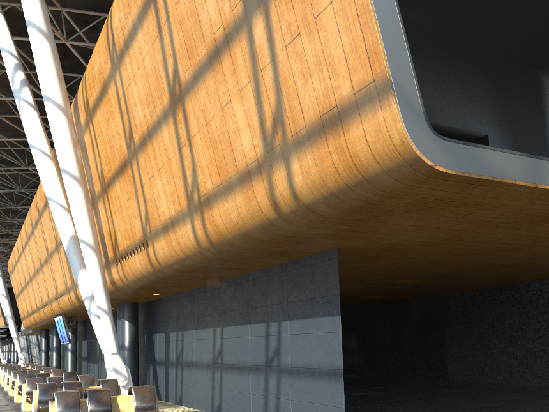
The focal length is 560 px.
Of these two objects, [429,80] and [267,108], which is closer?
[267,108]

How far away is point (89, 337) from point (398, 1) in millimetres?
21006

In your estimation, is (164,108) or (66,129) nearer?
(164,108)

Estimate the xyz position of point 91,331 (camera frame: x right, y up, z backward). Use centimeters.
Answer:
(-866, -592, -2604)

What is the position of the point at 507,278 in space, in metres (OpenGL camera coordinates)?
(5.99, -1.87, -14.41)

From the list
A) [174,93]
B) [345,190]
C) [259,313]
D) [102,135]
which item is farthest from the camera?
[102,135]

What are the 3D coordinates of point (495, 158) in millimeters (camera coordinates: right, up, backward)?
(2075, 434, -5404)

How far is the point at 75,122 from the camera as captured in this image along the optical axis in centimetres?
1455

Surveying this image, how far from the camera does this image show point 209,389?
1286 centimetres

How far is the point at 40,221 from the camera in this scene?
22637mm

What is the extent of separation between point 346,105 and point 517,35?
10.4 meters

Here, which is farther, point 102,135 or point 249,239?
point 102,135

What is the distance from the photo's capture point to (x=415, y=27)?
43.4 feet

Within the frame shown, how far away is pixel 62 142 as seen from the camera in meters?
13.7

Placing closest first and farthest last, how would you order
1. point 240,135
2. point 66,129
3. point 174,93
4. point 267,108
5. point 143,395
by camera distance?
point 267,108, point 240,135, point 174,93, point 143,395, point 66,129

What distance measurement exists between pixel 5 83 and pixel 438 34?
1103 inches

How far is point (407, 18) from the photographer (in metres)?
12.8

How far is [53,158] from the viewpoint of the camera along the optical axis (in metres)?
16.7

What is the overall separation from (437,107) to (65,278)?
14168 millimetres

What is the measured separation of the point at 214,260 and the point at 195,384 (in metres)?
5.41

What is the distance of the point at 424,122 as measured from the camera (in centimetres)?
505

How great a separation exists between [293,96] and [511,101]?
10832mm

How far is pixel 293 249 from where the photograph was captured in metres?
8.77
